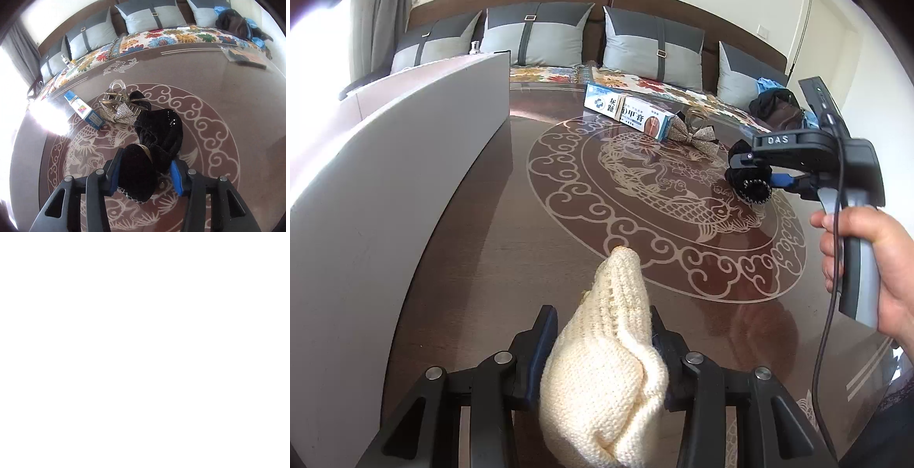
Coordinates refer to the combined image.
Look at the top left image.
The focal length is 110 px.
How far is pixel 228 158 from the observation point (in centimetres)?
10.6

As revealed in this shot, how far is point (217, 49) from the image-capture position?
240 mm

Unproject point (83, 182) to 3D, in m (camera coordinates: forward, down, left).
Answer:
(0.069, 0.049, 0.050)

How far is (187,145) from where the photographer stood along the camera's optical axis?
13.2 centimetres

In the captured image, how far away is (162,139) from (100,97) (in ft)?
0.60

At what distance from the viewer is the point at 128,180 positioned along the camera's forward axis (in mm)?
95

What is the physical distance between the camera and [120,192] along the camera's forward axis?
0.395 feet

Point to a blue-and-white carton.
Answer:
(86, 111)

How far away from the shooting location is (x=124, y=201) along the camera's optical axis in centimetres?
11.3

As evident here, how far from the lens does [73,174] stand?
0.491ft

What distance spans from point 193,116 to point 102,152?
5.89 inches

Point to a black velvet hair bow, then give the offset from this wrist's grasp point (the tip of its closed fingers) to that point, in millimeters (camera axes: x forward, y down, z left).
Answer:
(157, 132), offset (-10, -26, -13)

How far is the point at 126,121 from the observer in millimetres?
162

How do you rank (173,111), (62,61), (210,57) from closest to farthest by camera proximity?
(173,111) < (210,57) < (62,61)

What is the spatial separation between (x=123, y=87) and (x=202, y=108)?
0.403ft

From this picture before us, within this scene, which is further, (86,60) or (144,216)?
(86,60)

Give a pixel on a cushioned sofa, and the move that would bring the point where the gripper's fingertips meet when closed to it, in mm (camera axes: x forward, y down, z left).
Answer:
(161,39), offset (392, -538, -97)

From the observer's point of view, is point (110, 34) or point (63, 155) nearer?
point (63, 155)

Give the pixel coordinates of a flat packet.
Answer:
[241,55]

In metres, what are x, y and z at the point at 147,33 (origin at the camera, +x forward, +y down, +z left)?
(0.673, -0.722, -0.022)

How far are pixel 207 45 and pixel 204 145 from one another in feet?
1.15
